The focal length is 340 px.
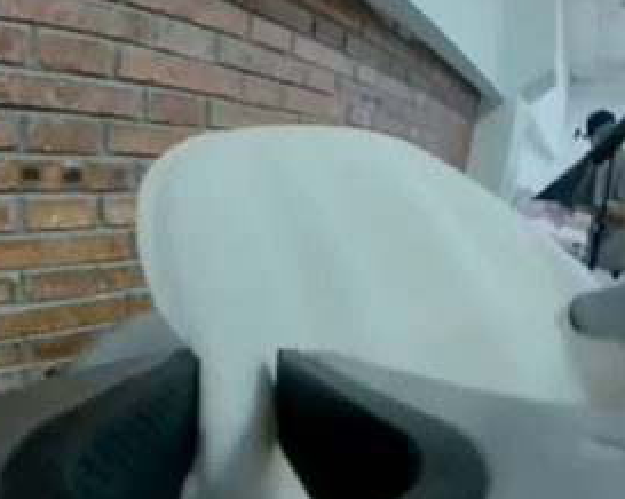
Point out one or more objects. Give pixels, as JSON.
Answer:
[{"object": "cushion", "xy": [362, 227]}]

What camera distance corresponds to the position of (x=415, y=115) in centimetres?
113.8

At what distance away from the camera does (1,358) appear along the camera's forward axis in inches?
15.95

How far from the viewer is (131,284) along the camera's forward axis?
21.53 inches

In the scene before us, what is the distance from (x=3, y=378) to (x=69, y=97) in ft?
1.548

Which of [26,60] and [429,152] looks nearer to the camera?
[26,60]

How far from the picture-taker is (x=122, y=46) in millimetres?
384

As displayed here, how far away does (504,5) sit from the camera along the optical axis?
4.335ft

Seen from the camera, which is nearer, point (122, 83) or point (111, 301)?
point (122, 83)

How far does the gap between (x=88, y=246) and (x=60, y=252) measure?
4.4 cm

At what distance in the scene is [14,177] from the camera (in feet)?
1.116

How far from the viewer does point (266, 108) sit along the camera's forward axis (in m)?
0.635

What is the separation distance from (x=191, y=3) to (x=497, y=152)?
1700 millimetres

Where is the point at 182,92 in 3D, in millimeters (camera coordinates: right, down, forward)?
(-203, -251, 485)

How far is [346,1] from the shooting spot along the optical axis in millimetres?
700

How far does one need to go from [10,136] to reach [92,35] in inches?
7.13

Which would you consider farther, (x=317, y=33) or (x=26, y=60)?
(x=317, y=33)

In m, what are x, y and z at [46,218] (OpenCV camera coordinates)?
(-0.371, -0.032, 0.395)
